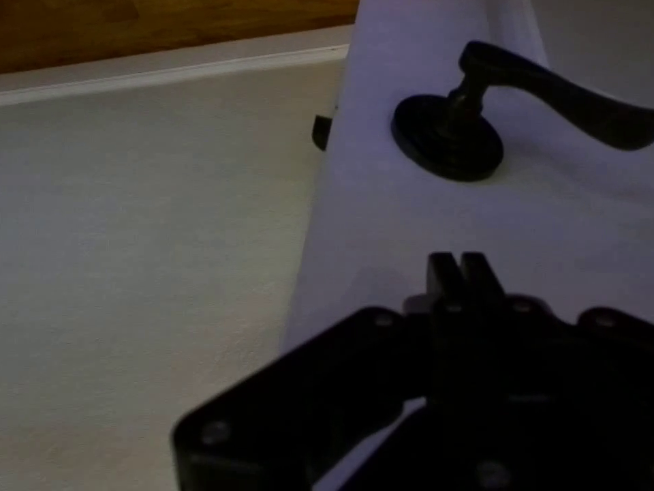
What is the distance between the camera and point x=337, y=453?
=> Roughly 10.9 cm.
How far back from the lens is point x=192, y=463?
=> Roughly 8.1 cm.
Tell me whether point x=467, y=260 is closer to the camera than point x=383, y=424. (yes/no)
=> No.
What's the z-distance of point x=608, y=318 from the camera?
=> Roughly 11.6 cm.
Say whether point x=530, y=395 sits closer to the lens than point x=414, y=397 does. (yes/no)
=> Yes.
